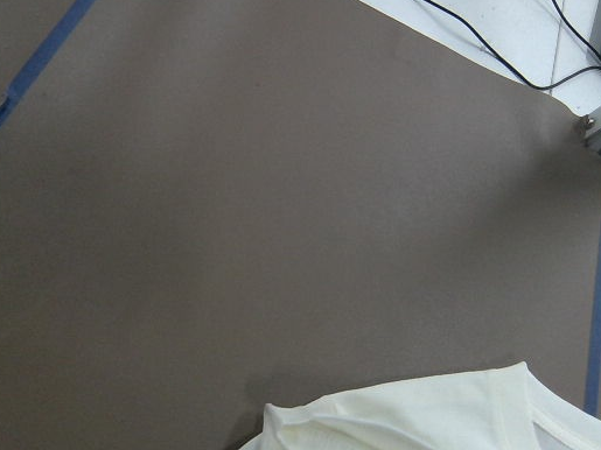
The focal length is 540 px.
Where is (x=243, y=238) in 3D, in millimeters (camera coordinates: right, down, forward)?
(-33, 8, 316)

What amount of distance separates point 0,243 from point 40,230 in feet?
0.065

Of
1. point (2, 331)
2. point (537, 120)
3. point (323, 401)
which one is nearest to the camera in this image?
point (2, 331)

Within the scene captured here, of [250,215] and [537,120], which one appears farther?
[537,120]

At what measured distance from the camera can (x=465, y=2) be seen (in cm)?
62.7

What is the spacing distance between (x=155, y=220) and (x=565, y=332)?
0.274 metres

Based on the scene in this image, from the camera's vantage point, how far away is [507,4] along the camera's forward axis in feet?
2.132

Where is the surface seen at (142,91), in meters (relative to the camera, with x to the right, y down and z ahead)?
(-0.097, -0.082, 0.331)

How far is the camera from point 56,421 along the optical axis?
0.822 ft

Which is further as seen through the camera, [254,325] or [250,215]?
[250,215]

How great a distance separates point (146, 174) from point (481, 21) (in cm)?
47.4

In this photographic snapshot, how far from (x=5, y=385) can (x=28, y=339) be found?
23mm

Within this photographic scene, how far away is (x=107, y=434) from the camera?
0.256 metres

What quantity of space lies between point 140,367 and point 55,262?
0.070 metres

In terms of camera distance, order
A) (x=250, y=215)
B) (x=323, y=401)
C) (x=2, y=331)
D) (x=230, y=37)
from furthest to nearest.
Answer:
(x=230, y=37) > (x=250, y=215) > (x=323, y=401) > (x=2, y=331)

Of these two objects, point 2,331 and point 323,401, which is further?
point 323,401

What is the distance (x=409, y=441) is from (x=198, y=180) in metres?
0.187

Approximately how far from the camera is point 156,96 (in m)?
0.332

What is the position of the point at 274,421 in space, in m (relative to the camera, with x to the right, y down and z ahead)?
(-0.013, 0.100, 0.276)

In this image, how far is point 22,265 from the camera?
27.1cm

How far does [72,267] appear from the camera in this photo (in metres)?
0.279

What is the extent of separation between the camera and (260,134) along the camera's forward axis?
0.346 meters

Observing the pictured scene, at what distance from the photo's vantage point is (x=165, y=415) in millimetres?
267
